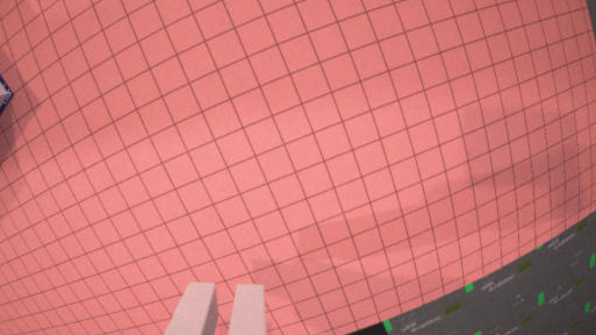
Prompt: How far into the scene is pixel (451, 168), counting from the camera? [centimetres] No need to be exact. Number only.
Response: 12

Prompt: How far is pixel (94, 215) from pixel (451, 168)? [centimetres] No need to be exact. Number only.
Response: 13

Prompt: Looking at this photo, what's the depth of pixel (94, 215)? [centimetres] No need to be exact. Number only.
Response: 11

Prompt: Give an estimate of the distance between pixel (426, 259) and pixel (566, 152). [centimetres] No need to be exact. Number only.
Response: 8

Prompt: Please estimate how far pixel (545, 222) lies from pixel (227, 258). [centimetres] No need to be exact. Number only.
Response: 14

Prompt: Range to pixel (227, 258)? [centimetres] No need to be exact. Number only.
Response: 12

